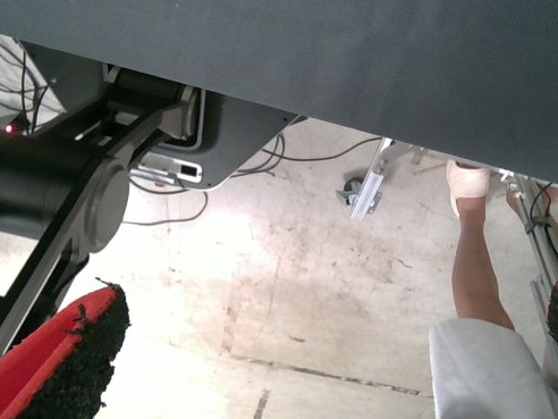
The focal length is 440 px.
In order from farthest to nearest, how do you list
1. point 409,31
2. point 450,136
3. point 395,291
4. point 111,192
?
point 395,291 → point 111,192 → point 450,136 → point 409,31

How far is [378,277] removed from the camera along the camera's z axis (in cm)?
163.2

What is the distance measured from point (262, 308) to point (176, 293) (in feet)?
1.171

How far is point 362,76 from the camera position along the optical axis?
0.207m

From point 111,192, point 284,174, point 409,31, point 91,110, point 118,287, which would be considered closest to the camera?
point 118,287

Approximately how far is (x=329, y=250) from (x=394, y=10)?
55.14 inches

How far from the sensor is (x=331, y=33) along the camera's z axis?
195mm

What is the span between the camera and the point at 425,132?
22.2cm

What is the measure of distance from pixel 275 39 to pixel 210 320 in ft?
6.011

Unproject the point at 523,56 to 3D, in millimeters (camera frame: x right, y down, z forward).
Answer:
(109, -68, 187)

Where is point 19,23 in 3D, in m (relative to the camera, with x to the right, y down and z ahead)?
(-0.126, -0.091, 0.215)

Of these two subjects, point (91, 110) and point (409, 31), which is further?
point (91, 110)

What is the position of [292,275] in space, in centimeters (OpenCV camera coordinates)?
(5.1, 24.8, 166.5)

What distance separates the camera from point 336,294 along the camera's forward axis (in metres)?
1.722

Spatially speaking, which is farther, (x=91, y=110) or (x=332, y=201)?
(x=332, y=201)

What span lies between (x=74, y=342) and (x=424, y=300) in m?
1.753

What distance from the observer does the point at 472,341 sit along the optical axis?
893 mm

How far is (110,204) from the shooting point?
550 mm

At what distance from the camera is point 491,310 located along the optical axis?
98.8 centimetres

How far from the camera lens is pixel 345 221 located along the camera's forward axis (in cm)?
146.3

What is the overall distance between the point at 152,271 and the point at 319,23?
166.4 cm

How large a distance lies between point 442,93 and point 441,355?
33.21 inches

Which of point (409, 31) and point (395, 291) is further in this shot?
point (395, 291)
